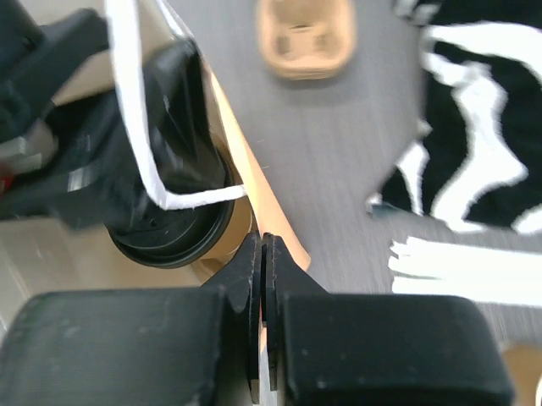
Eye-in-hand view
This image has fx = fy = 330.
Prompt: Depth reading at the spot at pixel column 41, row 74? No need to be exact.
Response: ~9 cm.

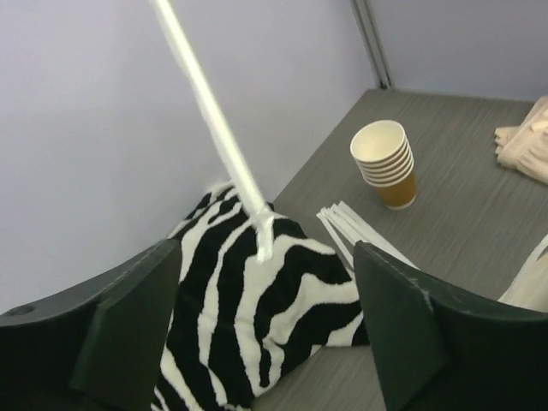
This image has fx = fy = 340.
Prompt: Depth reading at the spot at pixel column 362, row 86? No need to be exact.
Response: ~89 cm.

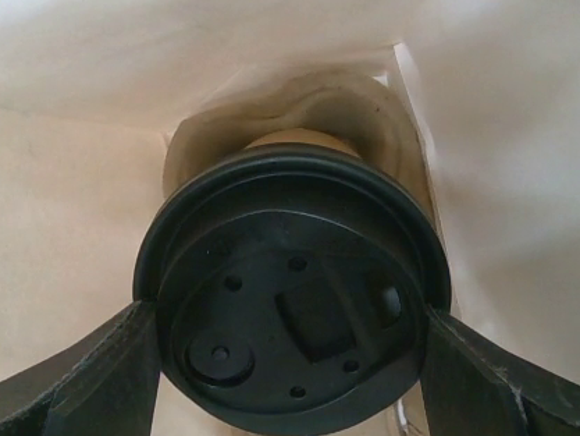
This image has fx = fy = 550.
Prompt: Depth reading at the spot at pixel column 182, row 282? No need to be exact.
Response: ~14 cm.

